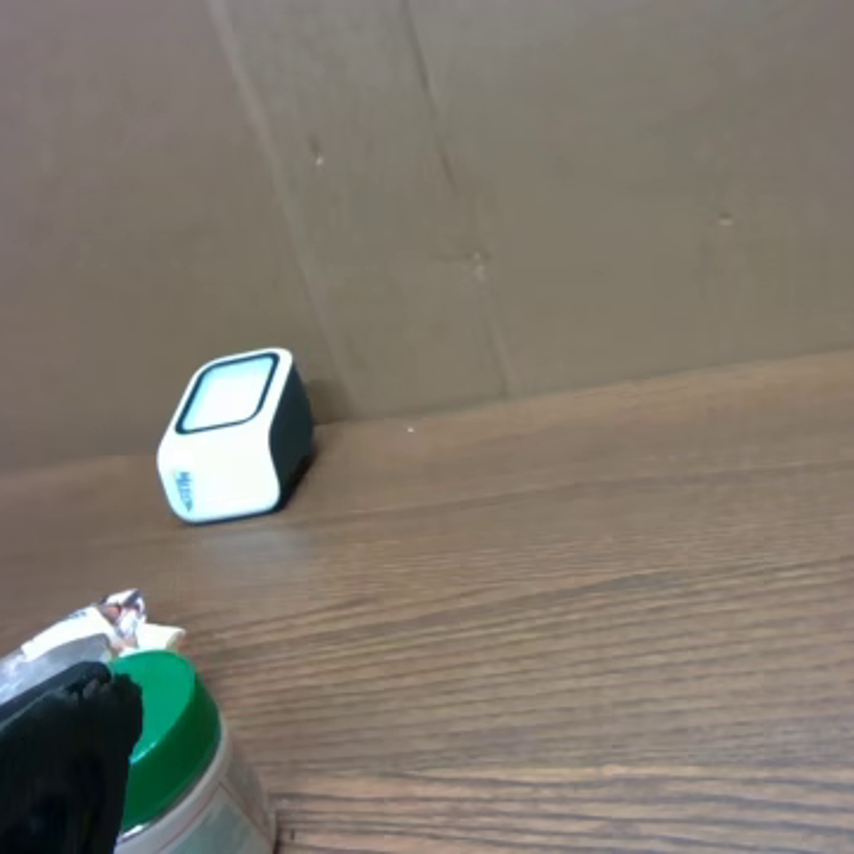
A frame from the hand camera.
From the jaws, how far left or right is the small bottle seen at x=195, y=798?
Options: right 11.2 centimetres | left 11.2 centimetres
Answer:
left 11.2 centimetres
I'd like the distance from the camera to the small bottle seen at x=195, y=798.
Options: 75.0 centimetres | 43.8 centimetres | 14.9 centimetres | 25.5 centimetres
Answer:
25.5 centimetres
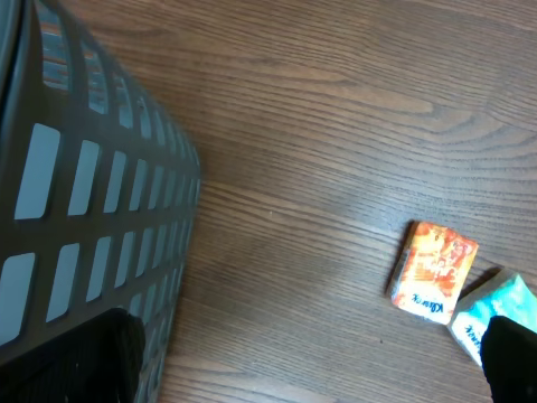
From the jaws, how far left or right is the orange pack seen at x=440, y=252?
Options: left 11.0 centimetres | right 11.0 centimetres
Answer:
right 11.0 centimetres
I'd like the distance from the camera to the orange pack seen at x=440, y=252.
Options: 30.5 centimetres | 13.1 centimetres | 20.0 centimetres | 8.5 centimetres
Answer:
30.5 centimetres
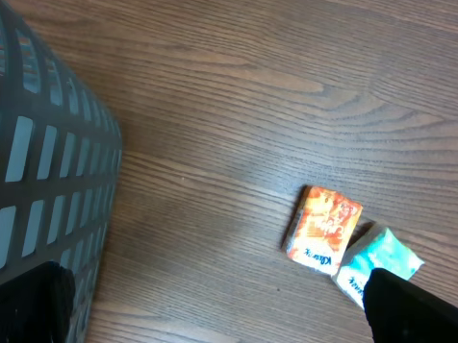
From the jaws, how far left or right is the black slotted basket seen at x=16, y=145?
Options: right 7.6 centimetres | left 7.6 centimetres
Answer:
left 7.6 centimetres
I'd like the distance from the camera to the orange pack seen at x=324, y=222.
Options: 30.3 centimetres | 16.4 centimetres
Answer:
30.3 centimetres
